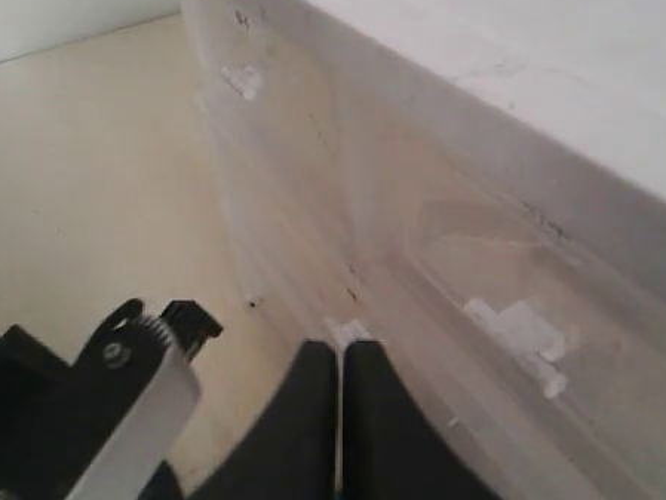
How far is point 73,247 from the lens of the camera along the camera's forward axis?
19.82 inches

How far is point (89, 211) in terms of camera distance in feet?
1.76

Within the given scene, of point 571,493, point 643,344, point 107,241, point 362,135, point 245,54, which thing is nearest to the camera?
point 643,344

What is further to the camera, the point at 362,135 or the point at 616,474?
the point at 362,135

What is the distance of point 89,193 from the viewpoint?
1.826ft

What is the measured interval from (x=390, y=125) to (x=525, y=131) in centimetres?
6.8

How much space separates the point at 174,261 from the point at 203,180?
98mm

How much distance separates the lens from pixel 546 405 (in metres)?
0.16

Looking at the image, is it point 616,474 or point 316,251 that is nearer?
point 616,474

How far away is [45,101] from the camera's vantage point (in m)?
0.70

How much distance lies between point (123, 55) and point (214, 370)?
1.611 feet

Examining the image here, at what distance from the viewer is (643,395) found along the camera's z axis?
0.13 meters

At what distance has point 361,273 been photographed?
244mm

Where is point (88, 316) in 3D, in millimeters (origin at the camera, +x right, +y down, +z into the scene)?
(-146, 39, 446)

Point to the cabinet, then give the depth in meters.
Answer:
(543, 21), 0.174 meters

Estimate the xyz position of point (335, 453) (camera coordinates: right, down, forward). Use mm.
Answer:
(0, 26, 97)

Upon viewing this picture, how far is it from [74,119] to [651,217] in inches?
25.02

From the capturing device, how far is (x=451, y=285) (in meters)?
0.18
